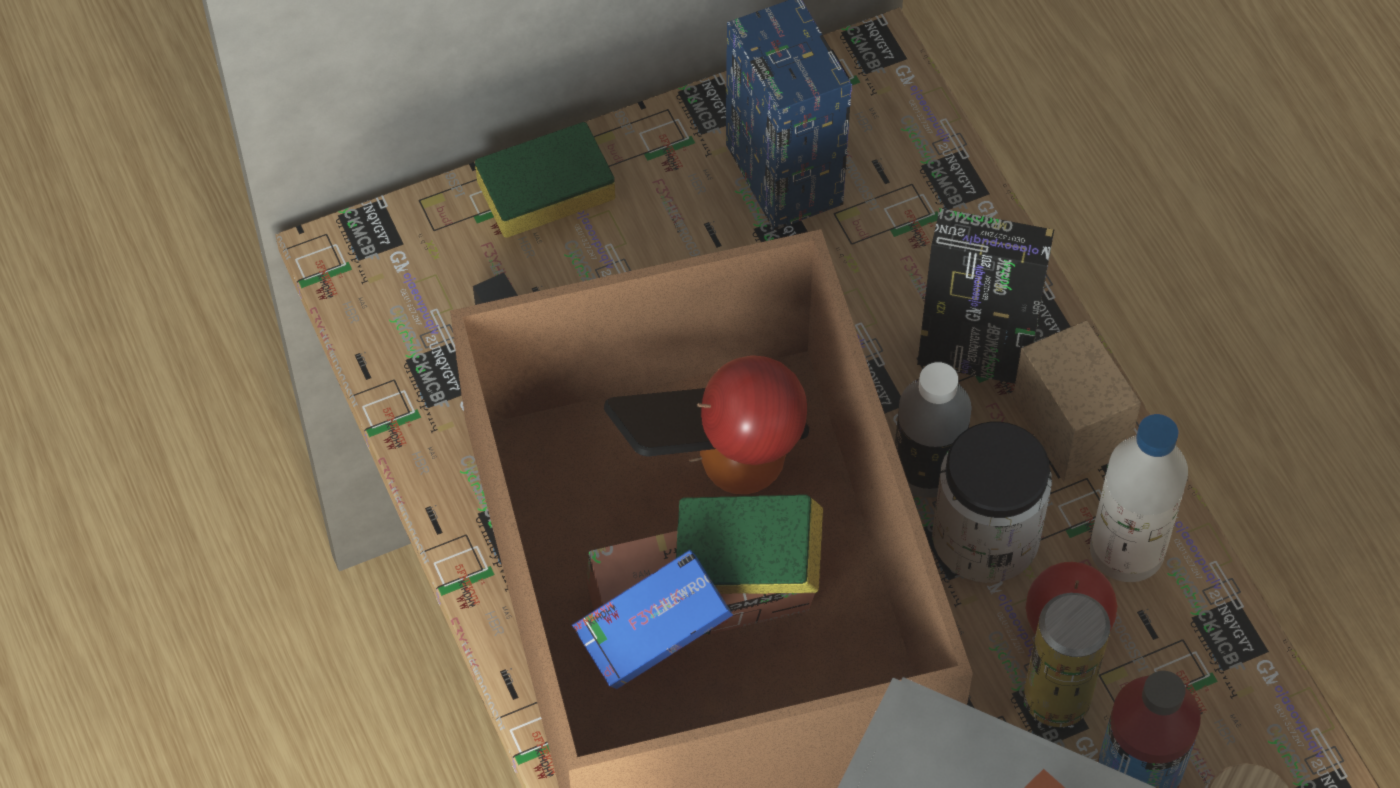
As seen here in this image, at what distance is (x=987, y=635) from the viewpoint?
7.641 feet

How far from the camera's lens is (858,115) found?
2.59 metres

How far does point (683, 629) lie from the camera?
216.2 cm

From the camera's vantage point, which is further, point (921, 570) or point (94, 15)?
point (94, 15)

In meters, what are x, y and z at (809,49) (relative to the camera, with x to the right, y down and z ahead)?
(0.090, -0.282, 2.410)

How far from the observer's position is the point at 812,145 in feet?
8.01

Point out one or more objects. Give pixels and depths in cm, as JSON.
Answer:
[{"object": "box", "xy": [787, 112], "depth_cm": 238.6}]

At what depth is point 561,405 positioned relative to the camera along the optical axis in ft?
7.98

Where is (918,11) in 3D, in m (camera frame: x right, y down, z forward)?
(0.258, -0.451, 3.466)

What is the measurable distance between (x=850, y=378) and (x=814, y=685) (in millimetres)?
242

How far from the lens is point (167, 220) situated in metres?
3.31

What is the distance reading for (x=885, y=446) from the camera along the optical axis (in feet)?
7.29

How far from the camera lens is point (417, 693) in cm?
301.4

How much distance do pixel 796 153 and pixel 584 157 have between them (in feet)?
0.65

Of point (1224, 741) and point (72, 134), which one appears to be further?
point (72, 134)

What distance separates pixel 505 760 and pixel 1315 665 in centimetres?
83.8

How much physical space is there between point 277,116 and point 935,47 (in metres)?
1.21

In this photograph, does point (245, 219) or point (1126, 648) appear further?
point (245, 219)
